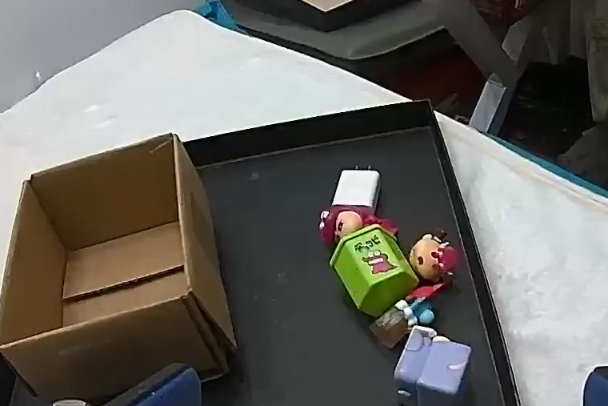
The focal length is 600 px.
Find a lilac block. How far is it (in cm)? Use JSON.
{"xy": [434, 369], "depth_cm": 37.3}
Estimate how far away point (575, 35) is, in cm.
101.0
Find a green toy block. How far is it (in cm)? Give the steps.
Location: (374, 269)
Opposite edges: (351, 232), (394, 305)
Span in pixels = √((394 − 351)² + (305 − 232)²) = 85 px
Physical span ≈ 6.4 cm
Distance from the camera = focal length × physical span ÷ span in pixels = 600 × 6.4 ÷ 85 = 45.2 cm
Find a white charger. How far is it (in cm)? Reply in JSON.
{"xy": [358, 189], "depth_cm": 52.9}
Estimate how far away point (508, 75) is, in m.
0.927
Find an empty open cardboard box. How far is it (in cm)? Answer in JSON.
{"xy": [110, 259], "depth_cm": 51.0}
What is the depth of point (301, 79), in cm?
71.8
